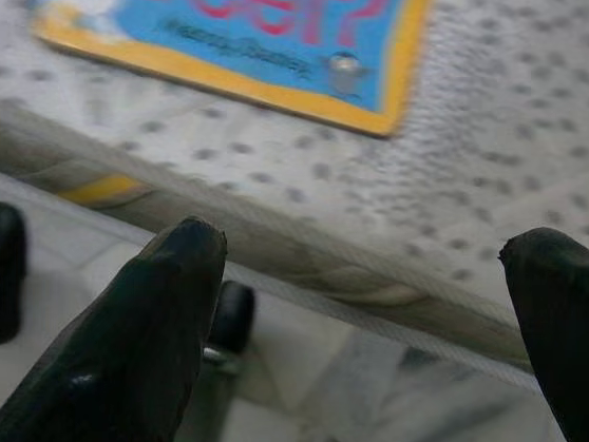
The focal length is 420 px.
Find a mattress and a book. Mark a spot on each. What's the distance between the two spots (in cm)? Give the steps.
Mattress: pixel (519, 135), depth ≈ 22.6 cm
Book: pixel (254, 29), depth ≈ 19.9 cm
Offset in the image plane ≈ 14.6 cm
Depth offset = 22.6 - 19.9 = 2.7 cm
Distance = √(offset in the image plane² + depth offset²) = √(14.6² + 2.7²) = 14.8 cm
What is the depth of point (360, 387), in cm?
68.0
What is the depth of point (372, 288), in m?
0.220
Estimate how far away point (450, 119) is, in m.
0.220
